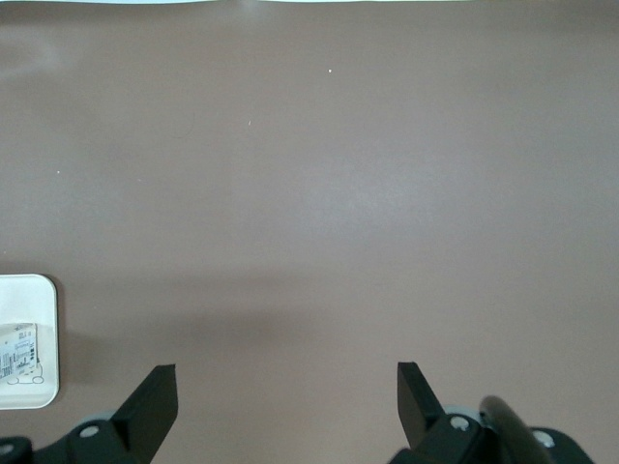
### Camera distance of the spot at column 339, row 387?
617 mm

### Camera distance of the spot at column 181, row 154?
613 mm

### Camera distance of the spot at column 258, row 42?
609 mm

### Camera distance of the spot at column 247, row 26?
608 mm

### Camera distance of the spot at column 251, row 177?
613 mm

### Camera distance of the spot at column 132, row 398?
122 mm

